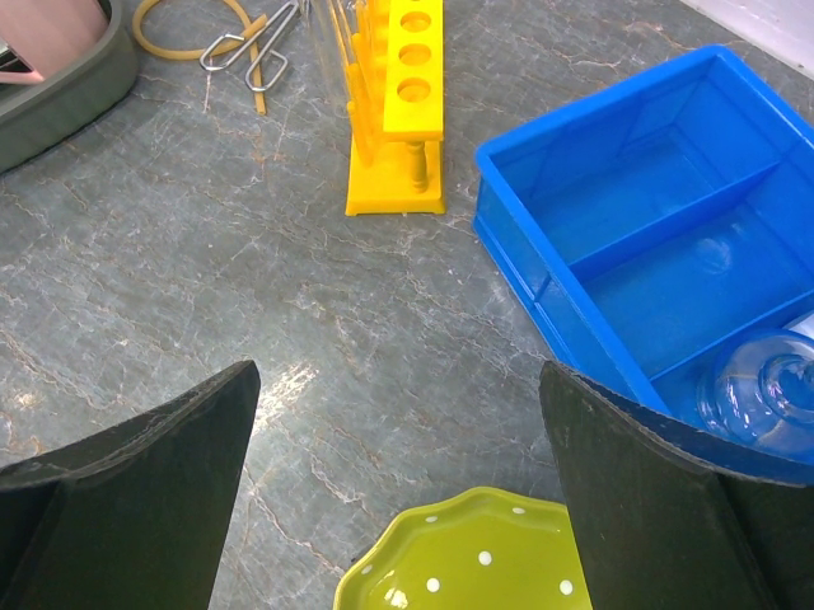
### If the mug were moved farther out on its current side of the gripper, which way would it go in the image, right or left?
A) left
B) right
A

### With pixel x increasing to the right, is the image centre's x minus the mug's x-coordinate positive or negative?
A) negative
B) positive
B

